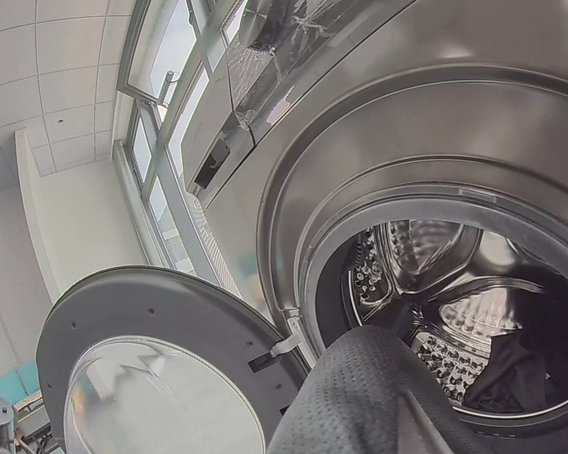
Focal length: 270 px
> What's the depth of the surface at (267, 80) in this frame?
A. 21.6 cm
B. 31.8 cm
A.
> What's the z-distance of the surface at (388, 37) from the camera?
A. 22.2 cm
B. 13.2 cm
B.
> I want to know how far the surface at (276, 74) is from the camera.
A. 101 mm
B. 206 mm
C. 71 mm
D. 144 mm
B.
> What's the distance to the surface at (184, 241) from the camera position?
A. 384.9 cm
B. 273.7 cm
B.
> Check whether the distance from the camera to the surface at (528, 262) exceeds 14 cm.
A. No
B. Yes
B.
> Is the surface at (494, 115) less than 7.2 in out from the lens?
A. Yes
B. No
A.
